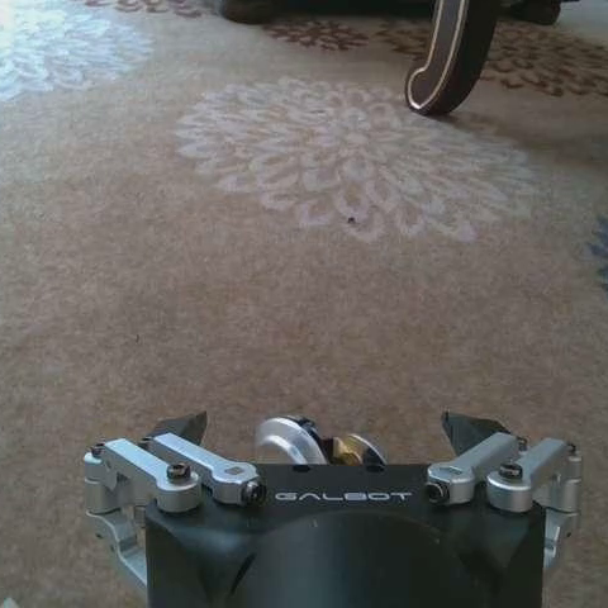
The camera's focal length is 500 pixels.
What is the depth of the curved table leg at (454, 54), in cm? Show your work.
True span ≈ 8.1 cm
Opposite edges: (427, 43), (482, 65)
Span in the image = √((482 − 427)² + (65 − 43)²) = 59 px
Depth = focal length × true span ÷ span in the image = 500 × 8.1 ÷ 59 = 68.6 cm
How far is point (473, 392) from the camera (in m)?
0.337
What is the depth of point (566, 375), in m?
0.357
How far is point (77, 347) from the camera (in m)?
0.331
